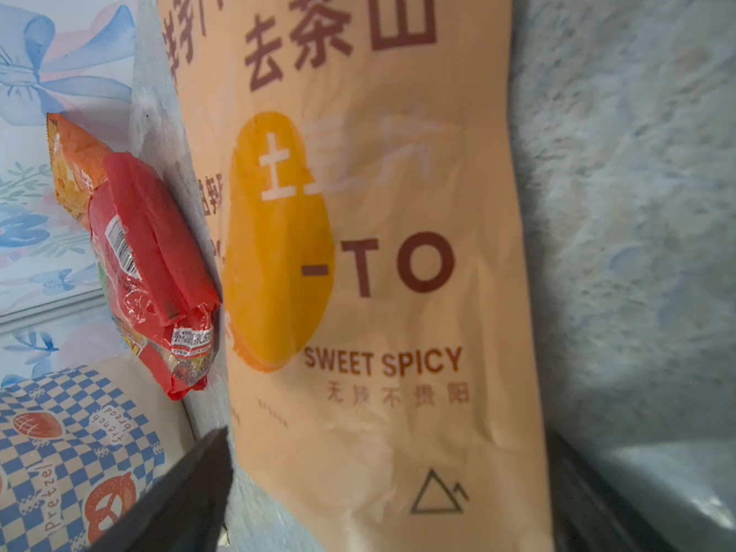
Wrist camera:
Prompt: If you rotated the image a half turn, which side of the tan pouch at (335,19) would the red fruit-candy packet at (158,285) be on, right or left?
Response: Right

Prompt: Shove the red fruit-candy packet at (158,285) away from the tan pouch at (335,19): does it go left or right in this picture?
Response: Left

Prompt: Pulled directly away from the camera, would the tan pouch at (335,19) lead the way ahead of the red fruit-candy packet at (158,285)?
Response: No

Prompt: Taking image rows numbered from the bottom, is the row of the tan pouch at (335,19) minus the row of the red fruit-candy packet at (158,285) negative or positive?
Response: Positive

